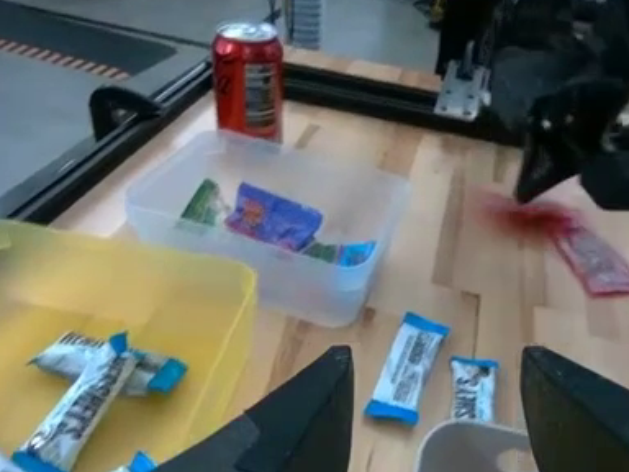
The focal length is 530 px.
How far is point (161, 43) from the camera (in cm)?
295.0
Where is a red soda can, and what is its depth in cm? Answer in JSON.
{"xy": [246, 46], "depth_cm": 47.4}
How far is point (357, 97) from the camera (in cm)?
66.1
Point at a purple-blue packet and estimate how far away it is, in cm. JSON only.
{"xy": [267, 218], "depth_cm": 43.3}
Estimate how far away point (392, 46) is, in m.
3.170
